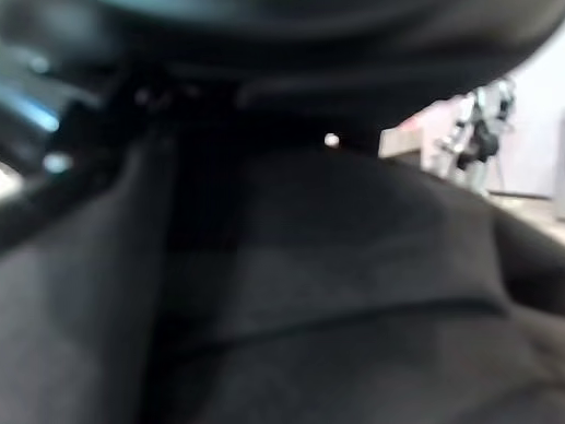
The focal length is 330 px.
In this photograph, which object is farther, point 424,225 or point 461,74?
point 424,225

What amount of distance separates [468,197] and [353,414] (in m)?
0.088

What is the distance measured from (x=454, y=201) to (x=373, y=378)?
6.3 cm

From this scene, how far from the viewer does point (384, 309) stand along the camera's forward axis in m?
0.075

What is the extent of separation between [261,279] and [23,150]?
56 mm

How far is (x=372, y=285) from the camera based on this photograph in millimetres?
80

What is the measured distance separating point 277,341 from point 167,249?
31 mm

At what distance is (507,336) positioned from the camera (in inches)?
3.06

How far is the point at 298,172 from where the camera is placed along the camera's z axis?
98 millimetres

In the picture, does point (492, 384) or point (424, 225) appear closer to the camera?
point (492, 384)

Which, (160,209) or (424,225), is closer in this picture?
(160,209)

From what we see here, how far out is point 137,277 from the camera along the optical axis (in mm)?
63

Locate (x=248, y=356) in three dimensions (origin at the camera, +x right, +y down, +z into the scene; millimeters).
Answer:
(-6, 27, 64)

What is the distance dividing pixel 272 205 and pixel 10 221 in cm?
5.5

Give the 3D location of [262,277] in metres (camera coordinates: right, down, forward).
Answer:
(-0.005, 0.015, 0.078)

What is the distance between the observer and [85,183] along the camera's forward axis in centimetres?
7.2

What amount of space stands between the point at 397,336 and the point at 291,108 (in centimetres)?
5.6

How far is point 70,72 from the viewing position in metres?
0.072

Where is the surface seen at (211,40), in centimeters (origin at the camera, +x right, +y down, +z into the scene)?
(-1.3, -3.1, 6.0)

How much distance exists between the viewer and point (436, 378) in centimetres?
6.1

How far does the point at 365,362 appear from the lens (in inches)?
2.52
